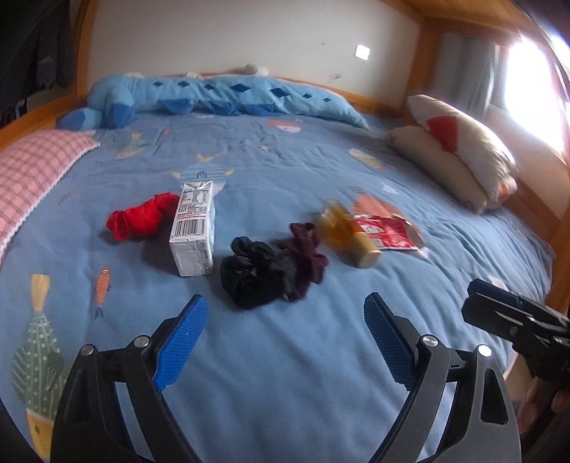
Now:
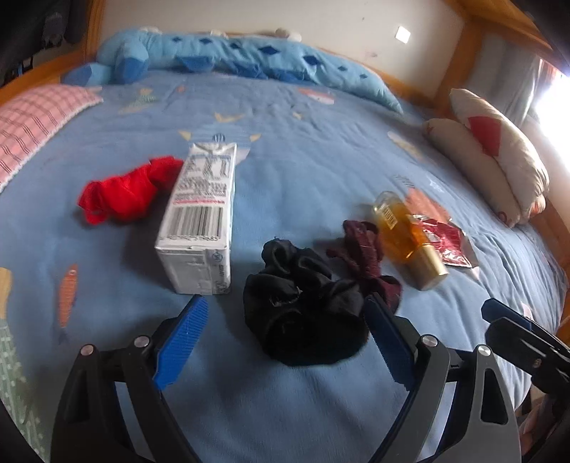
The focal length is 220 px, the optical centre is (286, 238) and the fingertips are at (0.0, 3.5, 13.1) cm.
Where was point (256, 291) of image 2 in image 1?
[227, 266]
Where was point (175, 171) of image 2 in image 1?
[174, 201]
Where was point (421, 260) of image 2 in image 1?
[355, 245]
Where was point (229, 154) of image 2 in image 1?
[208, 188]
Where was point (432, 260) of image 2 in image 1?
[363, 243]
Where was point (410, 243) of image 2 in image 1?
[346, 234]
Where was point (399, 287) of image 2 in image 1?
[326, 260]
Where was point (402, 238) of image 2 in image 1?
[341, 232]
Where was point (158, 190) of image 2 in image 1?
[163, 215]
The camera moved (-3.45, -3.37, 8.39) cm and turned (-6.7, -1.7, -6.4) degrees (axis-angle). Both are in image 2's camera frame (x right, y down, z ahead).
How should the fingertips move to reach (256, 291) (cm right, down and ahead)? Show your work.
Same point in image 1: (227, 266)
Lens distortion: small
Without the rotation = (227, 266) rotated by (6.7, 1.7, 6.4) degrees = (233, 234)
Disparity in y = 234 - 291 = -57 px
Pixels from centre = 234 - 238 = -4 px
Depth = (focal length * move down - pixels from centre * move ahead) / disparity = (220 * (-3.37) - (-4) * 8.39) / (-57) = (-741.4 - (-33.56)) / (-57) = -707.84 / (-57) = 12.4 cm
Right of the camera = (x - centre x) * depth / focal length = (256 - 286) * 12.4 / 220 = -1.7 cm
Down from the camera = (y - centre y) * depth / focal length = (291 - 238) * 12.4 / 220 = 3.0 cm
From the fingertips = (right, down, depth) - fingertips = (-1.7, 3.0, 12.4) - (0.0, 3.5, 13.1) = (-1.7, -0.5, -0.7) cm
If I closed now, would that point be between the fingertips? yes
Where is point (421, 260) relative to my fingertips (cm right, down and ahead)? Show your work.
Same point in image 1: (355, 245)
Lens distortion: too large to triangulate
Depth: about 18.0 cm
Right of the camera: about 12.9 cm
Down from the camera: about 2.1 cm
From the fingertips = (right, down, depth) - fingertips = (12.9, 2.1, 18.0) - (0.0, 3.5, 13.1) = (12.9, -1.4, 4.9) cm
If I closed now, would that point be between the fingertips? no
